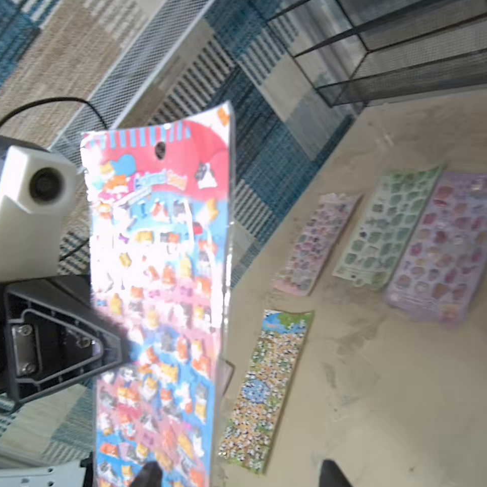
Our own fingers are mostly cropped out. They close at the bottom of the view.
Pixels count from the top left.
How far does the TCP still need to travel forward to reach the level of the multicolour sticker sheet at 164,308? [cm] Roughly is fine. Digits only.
7
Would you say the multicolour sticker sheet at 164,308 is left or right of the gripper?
left
